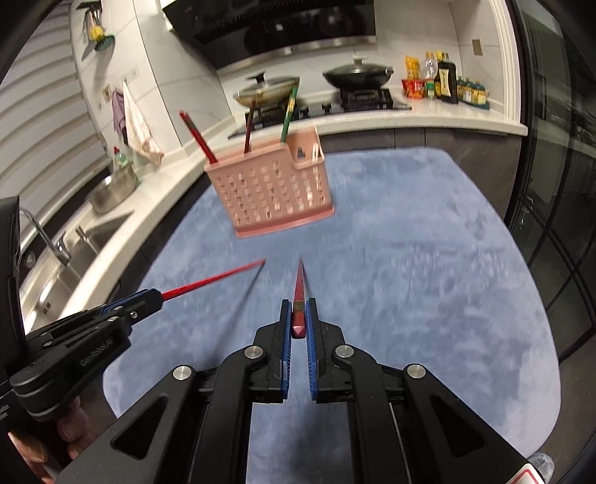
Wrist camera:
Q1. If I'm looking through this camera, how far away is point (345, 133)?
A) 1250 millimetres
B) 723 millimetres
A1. B)

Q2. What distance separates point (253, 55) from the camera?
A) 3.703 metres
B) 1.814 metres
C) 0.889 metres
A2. C)

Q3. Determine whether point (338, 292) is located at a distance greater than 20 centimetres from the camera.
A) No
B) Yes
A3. B)

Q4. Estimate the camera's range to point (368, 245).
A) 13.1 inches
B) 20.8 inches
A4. A)

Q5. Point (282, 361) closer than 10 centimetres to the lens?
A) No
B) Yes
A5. B)

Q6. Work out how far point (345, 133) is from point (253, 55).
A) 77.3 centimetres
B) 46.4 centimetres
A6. A)

